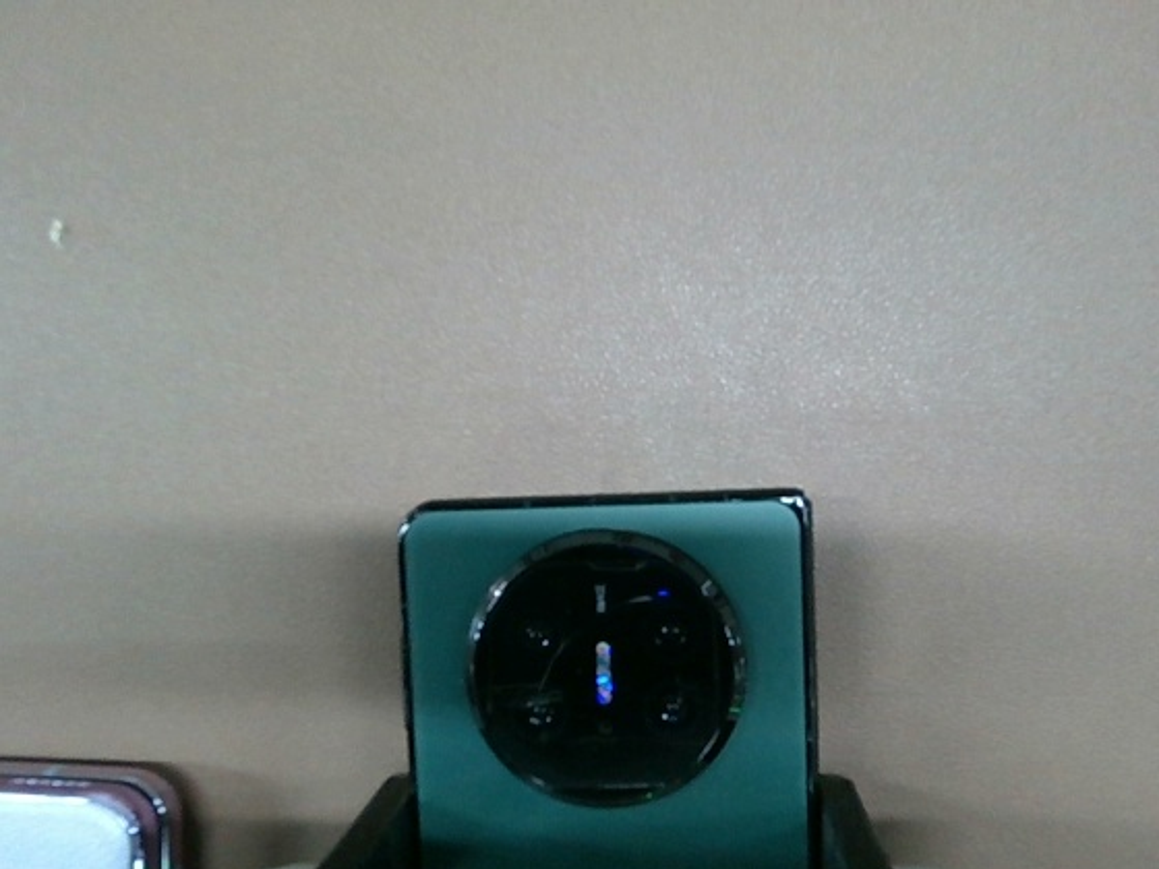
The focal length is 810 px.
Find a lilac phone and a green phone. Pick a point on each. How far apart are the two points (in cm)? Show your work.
Lilac phone: at (73, 849), depth ≈ 13.2 cm
Green phone: at (613, 727), depth ≈ 12.7 cm
Gap in the image plane ≈ 9.3 cm
Depth gap = 13.2 - 12.7 = 0.5 cm
Total distance = √(gap in the image plane² + depth gap²) = √(9.3² + 0.5²) = 9.3 cm
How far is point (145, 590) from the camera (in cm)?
14.7
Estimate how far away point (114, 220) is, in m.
0.143
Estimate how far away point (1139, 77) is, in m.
0.141
